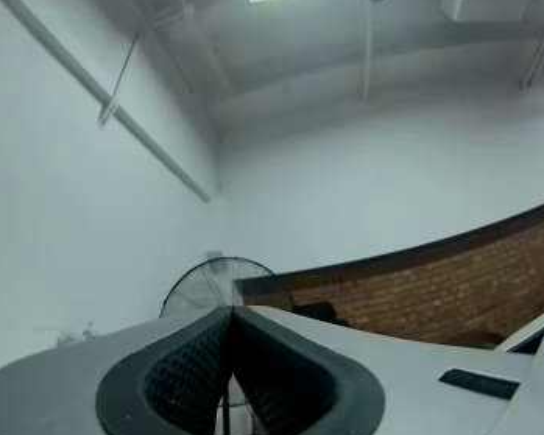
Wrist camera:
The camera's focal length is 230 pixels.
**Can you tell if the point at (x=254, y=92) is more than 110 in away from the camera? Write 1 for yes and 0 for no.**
0

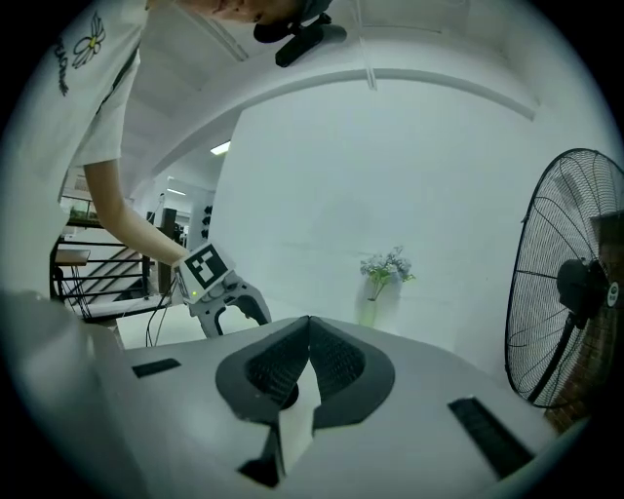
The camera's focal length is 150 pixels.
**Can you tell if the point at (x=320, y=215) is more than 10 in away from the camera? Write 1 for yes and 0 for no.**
1

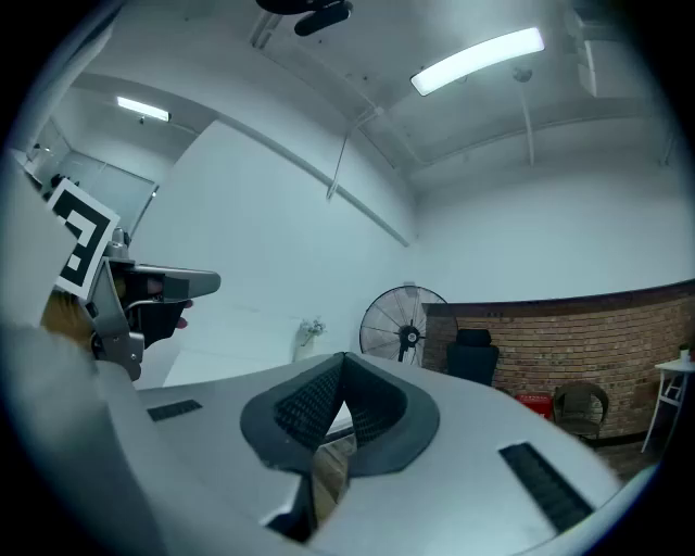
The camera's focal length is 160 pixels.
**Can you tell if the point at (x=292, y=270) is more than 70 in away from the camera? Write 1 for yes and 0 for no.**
0

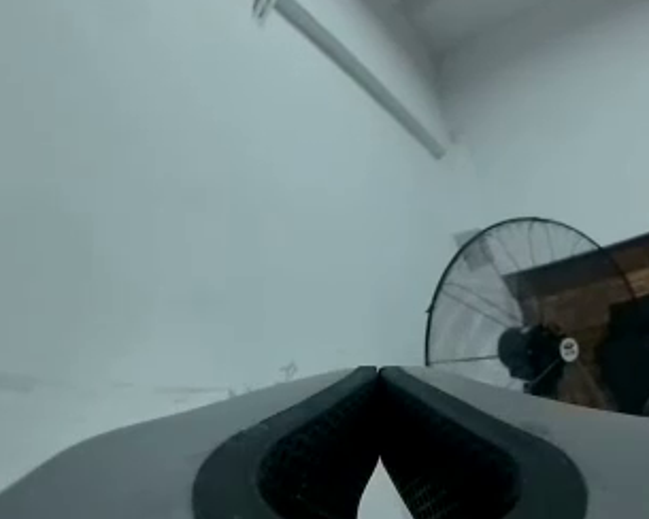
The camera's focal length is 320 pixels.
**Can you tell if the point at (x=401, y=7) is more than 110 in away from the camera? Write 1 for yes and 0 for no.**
0

